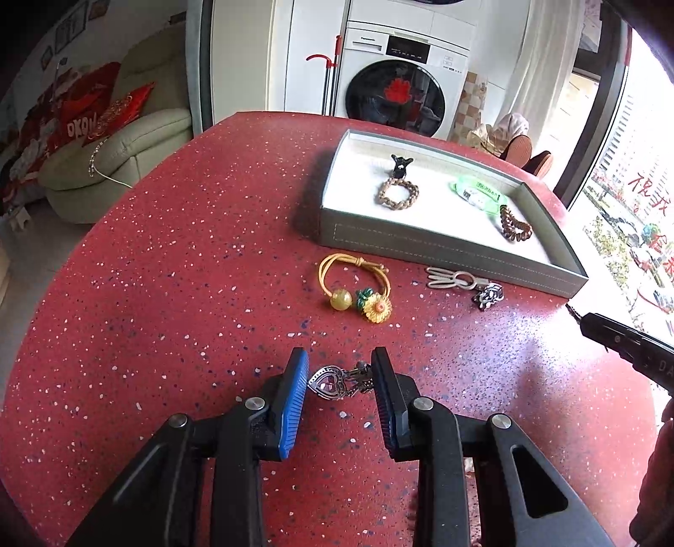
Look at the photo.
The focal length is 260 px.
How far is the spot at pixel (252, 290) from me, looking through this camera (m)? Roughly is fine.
approximately 0.17 m
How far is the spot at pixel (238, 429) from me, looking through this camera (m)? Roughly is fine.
approximately 0.07 m
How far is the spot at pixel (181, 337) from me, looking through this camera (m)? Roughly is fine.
approximately 0.14 m
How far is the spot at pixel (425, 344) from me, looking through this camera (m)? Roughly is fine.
approximately 0.16 m
